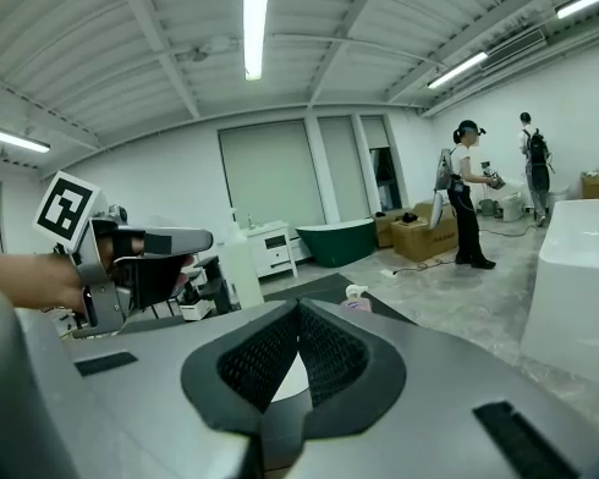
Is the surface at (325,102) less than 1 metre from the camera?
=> No
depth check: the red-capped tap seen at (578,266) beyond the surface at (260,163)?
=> I don't see a red-capped tap.
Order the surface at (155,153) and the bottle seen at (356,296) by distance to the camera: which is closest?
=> The bottle seen at (356,296)
